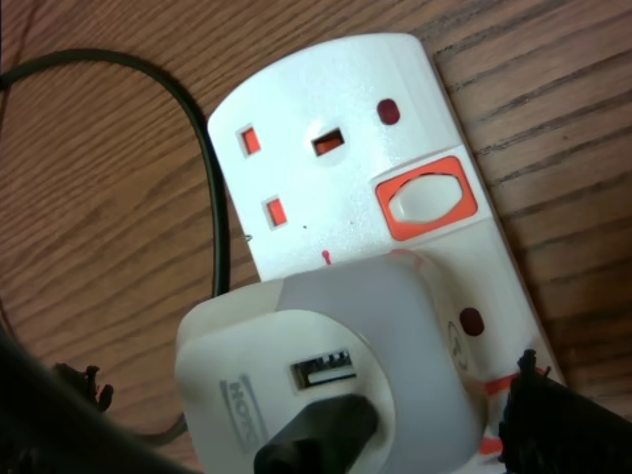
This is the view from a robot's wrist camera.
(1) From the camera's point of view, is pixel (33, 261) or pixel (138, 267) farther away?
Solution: Pixel (33, 261)
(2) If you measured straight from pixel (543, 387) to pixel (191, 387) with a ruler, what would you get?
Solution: 7.4 centimetres
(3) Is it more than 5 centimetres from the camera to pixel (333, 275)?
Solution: Yes
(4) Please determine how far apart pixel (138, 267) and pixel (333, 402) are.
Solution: 13.3 centimetres
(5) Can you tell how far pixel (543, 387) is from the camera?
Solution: 8.5 centimetres
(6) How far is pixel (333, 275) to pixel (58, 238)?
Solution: 17.4 centimetres
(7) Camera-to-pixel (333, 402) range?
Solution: 7.6 centimetres
